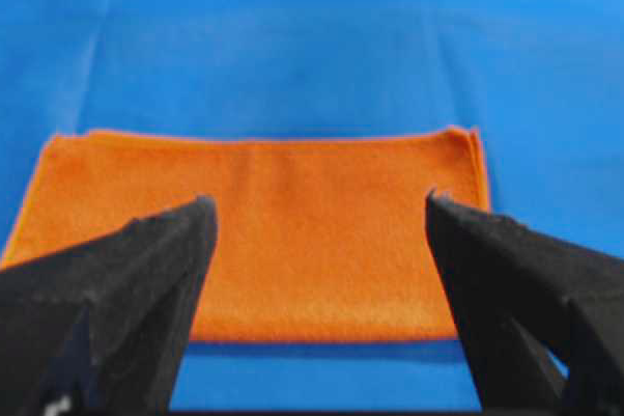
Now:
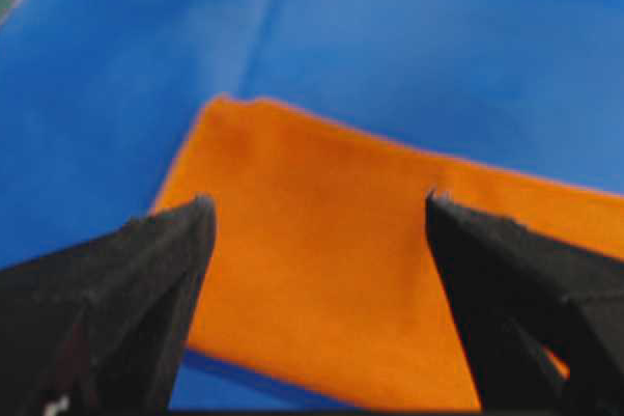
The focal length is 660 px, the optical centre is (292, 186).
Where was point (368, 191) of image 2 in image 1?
[190, 183]
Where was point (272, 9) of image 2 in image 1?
[93, 59]
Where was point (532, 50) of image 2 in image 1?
[310, 46]
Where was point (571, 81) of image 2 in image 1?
[343, 63]
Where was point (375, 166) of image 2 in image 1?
[193, 162]
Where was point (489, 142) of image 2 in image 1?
[283, 124]
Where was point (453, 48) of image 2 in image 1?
[246, 57]
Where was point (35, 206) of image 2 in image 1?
out of view
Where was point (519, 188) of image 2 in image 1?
[310, 152]
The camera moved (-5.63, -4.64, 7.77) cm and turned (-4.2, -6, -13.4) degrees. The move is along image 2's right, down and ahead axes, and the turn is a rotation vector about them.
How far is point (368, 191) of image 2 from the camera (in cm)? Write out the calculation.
Same point in image 1: (190, 183)
Lens distortion: small
Without the rotation = (190, 183) rotated by (4.2, 6, 13.4) degrees = (268, 120)
Disparity in x = 268 - 368 = -100 px
Pixels from centre = 268 - 292 = -24 px
Depth = (focal length * move right - pixels from centre * move ahead) / disparity = (660 * (-5.63) - (-24) * 7.77) / (-100) = (-3715.8 - (-186.48)) / (-100) = -3529.32 / (-100) = 35.3 cm
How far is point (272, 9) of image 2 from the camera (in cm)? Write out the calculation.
Same point in image 1: (93, 59)
Lens distortion: small
Without the rotation = (93, 59) rotated by (4.2, 6, 13.4) degrees = (203, -23)
Disparity in x = 203 - 272 = -69 px
Pixels from centre = 203 - 292 = -89 px
Depth = (focal length * move right - pixels from centre * move ahead) / disparity = (660 * (-5.63) - (-89) * 7.77) / (-69) = (-3715.8 - (-691.53)) / (-69) = -3024.27 / (-69) = 43.8 cm
